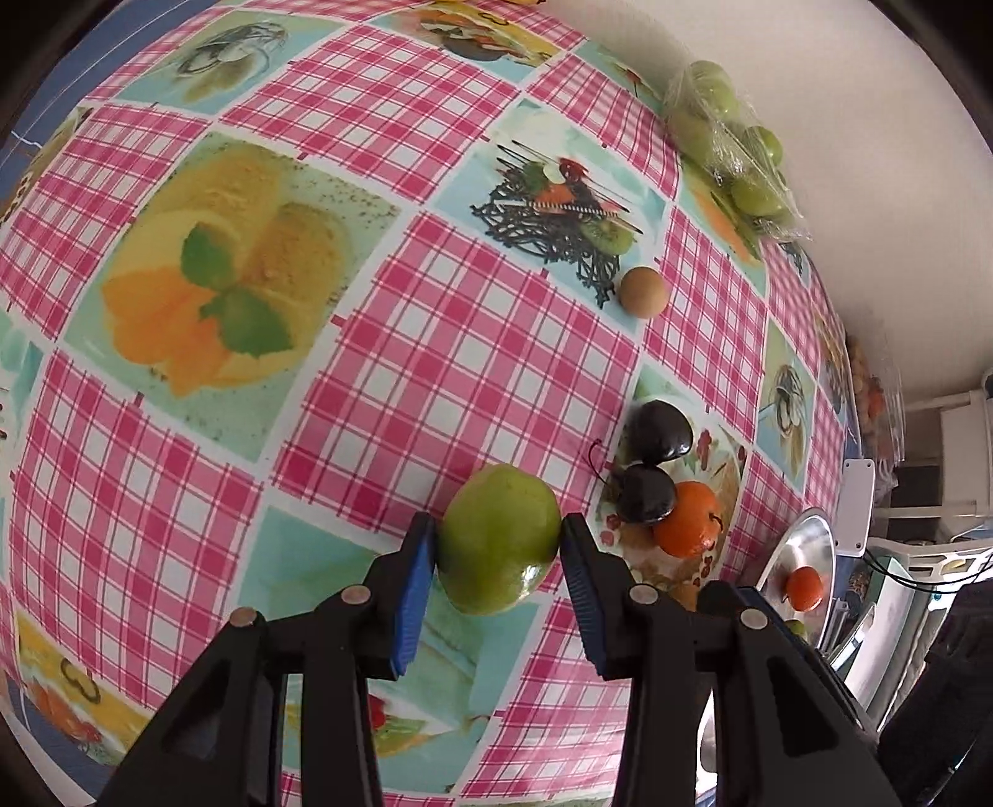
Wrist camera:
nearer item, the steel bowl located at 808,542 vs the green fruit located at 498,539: the green fruit
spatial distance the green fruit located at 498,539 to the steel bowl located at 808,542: 31.6 centimetres
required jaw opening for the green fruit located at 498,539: 3.6 centimetres
